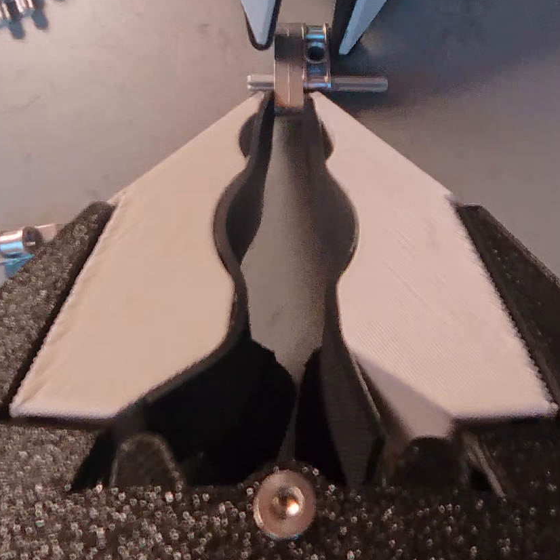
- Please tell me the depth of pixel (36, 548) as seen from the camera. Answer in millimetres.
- 56 mm
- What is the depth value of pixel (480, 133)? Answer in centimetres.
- 14.7 cm
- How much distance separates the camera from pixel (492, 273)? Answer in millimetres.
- 84 mm
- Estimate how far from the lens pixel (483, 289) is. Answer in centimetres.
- 8.2 cm
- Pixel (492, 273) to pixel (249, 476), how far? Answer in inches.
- 3.2 in
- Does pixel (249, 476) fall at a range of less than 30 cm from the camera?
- yes
